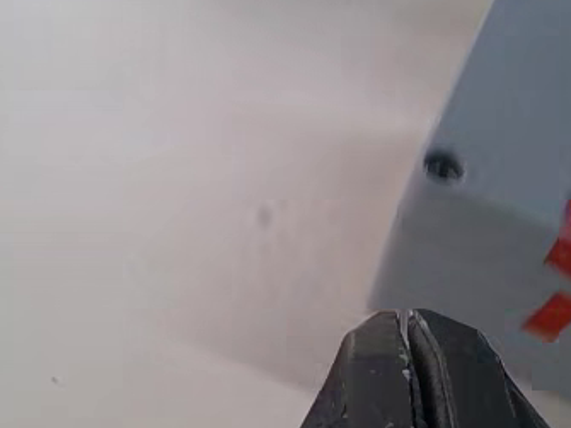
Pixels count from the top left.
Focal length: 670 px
[INFO] camera depth of point (x=401, y=217): 13 cm
[INFO] camera depth of point (x=324, y=389): 8 cm
[INFO] camera depth of point (x=326, y=398): 7 cm
